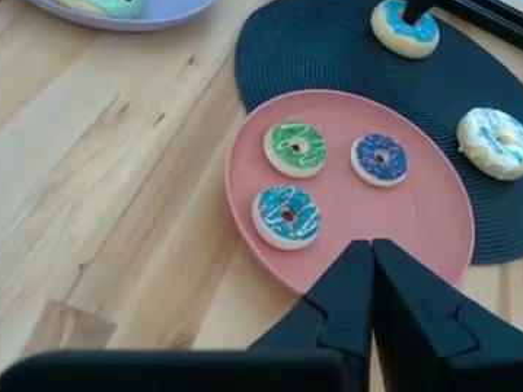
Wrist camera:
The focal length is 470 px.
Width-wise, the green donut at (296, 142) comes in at 4.4 cm.
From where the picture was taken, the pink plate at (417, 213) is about 39.0 cm away.
